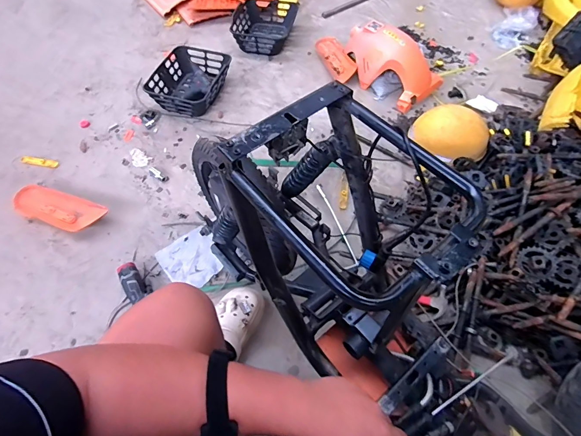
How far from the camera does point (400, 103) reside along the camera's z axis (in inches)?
57.39

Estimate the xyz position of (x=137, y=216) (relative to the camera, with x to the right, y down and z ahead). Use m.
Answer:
(-0.525, -0.005, 1.125)

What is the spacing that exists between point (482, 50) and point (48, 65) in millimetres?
2160

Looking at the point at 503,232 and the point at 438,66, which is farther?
the point at 438,66

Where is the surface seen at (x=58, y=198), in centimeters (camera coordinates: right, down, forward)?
(-79.6, -6.8, 109.7)

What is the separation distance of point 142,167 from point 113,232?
281mm

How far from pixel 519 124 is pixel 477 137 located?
208mm

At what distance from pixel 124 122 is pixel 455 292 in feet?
4.420

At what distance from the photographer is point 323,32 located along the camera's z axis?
1.797 m

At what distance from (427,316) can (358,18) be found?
1.660 m

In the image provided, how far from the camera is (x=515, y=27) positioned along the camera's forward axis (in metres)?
1.843

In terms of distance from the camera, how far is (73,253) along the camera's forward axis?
102.5cm

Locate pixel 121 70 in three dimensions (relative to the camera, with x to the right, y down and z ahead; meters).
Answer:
(-0.811, -0.706, 1.527)

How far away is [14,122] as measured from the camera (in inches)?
52.77

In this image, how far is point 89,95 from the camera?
1445 millimetres

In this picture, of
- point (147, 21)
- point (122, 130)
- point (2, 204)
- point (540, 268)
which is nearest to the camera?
point (540, 268)

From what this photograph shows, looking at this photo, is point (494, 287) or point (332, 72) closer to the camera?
point (494, 287)

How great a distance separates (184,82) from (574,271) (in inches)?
60.21

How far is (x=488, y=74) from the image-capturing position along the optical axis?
5.454ft

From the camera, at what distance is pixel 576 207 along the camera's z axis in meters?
1.025

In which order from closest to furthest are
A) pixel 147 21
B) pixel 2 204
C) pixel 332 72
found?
1. pixel 2 204
2. pixel 332 72
3. pixel 147 21

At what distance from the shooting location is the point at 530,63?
1.668m
